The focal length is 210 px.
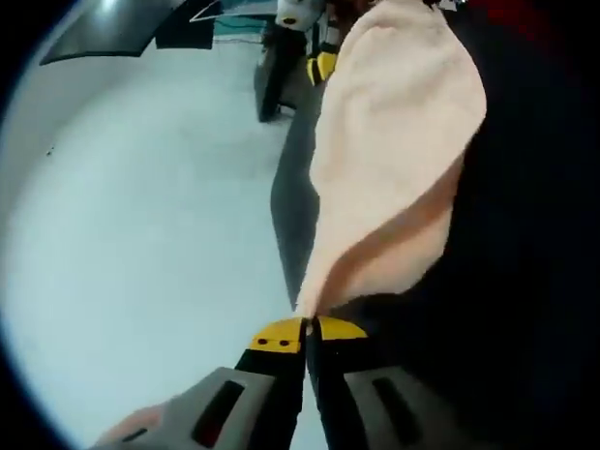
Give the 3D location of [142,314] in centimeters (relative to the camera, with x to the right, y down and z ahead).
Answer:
(-43.1, 23.9, 39.5)

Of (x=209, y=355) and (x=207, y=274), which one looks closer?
(x=209, y=355)

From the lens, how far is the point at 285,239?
0.57 meters

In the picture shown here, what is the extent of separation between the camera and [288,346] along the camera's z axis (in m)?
0.08

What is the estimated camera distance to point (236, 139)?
932 millimetres

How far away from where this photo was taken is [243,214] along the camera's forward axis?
2.318 ft

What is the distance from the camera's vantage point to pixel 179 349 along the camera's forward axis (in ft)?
1.27

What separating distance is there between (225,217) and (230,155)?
1.138ft

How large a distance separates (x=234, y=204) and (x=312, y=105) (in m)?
0.45

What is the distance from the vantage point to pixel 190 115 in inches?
36.05

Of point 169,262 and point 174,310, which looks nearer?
point 174,310

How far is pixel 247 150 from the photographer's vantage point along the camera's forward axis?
91.2 centimetres

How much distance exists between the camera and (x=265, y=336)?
9.1cm

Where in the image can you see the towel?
(399, 159)

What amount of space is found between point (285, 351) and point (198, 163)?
0.86m

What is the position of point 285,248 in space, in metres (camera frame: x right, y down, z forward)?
(-0.039, 0.064, 0.560)

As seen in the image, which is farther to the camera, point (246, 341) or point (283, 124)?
point (283, 124)

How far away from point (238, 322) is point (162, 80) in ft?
5.80
